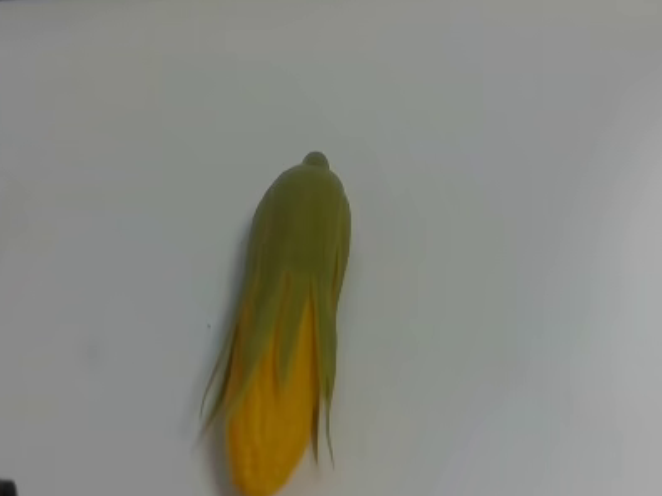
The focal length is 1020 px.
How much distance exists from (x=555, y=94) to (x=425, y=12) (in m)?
0.114

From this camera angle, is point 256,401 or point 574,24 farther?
point 574,24

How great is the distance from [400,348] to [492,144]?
0.156 metres

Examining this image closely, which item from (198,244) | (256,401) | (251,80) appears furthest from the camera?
(251,80)

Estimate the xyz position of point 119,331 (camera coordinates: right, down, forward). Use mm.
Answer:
(-103, 41, 503)

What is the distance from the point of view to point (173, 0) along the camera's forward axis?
694mm

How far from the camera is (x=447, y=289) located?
51.1 cm

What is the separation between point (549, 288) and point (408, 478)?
13.1 cm

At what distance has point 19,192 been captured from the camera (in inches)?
22.61

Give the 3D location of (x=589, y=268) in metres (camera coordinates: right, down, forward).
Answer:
(0.132, 0.010, 0.516)

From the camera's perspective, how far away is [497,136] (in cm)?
58.8

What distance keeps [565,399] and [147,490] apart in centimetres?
19.1

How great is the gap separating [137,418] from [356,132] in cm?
21.9

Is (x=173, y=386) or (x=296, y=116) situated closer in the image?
(x=173, y=386)

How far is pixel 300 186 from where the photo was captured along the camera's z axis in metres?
0.507

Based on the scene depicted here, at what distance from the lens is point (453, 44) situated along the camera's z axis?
64.9cm

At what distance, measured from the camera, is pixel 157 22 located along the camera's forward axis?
0.678m

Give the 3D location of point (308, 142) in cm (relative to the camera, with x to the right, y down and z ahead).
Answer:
(-1.3, -6.1, 59.2)

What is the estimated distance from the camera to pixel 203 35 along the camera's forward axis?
666 millimetres

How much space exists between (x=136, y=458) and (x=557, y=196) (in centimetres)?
26.2

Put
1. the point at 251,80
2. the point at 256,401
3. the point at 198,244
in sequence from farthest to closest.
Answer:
1. the point at 251,80
2. the point at 198,244
3. the point at 256,401

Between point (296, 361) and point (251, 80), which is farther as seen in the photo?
point (251, 80)

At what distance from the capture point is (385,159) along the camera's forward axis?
1.900 ft
